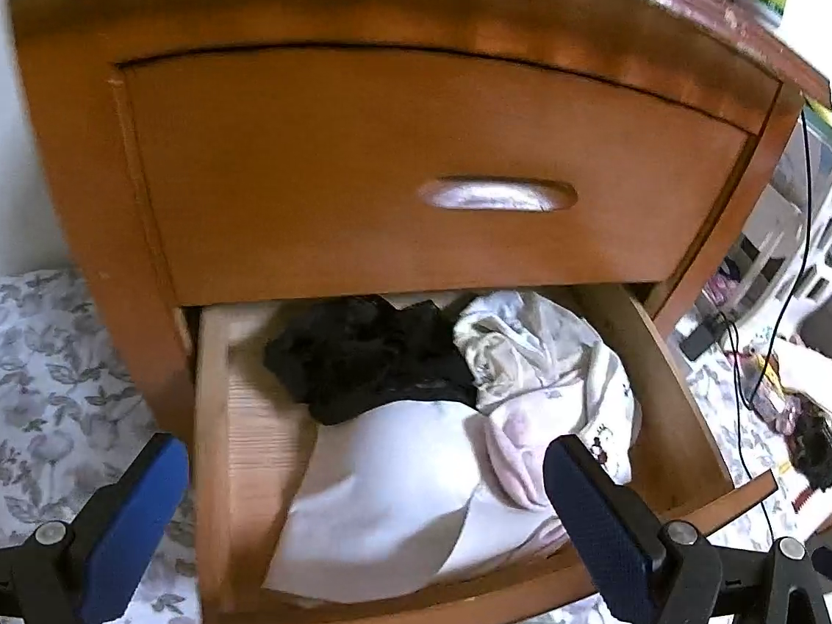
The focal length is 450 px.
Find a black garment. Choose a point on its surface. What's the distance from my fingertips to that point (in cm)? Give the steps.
Where the fingertips would meet: pixel (362, 429), depth ~ 13.1 cm
Black garment: pixel (346, 356), depth ~ 30.2 cm
Ahead = object depth - fingertip depth = 30.2 - 13.1 = 17.1 cm
Right of the fingertips ~ -1.1 cm
Down from the fingertips ~ -0.5 cm
Total distance = sqrt(ahead**2 + right**2 + down**2) = sqrt(17.1**2 + (-1.1)**2 + (-0.5)**2) = 17.1 cm
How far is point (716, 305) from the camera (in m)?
0.713
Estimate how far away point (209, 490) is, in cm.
21.9
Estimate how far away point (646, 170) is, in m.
0.228
